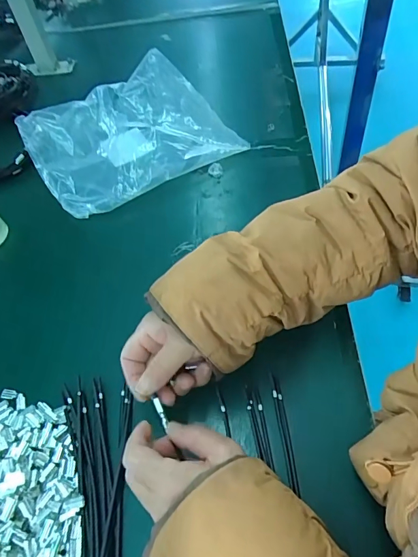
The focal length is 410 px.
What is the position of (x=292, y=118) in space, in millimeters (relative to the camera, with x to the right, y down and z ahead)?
(127, -244, 626)

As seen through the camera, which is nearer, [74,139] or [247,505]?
[247,505]

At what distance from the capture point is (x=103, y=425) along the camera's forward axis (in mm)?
395

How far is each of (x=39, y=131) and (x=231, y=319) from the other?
1.587 ft

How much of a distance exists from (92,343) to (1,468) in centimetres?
18.0

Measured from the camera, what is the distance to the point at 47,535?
343 millimetres

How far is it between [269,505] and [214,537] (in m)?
0.04

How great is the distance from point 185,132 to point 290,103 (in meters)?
0.18

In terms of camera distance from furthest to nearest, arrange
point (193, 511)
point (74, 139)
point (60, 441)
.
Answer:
point (74, 139) > point (60, 441) > point (193, 511)

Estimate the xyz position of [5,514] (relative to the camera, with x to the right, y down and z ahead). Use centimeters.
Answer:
(-17.5, 20.2, 35.2)

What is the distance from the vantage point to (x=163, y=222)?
525mm

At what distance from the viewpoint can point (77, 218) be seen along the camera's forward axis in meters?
0.55

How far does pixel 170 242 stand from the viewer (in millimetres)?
513

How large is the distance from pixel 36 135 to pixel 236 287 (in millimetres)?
471

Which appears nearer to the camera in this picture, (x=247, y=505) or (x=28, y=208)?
(x=247, y=505)

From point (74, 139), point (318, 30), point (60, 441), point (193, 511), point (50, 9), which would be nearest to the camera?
point (193, 511)

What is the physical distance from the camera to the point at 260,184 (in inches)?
21.94

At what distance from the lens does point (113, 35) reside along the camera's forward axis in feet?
2.68

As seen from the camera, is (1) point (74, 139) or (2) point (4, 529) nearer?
(2) point (4, 529)

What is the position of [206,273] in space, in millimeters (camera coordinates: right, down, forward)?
(-2, -4, 327)

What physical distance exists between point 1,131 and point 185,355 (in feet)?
1.69

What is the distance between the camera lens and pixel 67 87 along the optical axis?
76.6cm

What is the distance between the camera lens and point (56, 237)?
0.55m
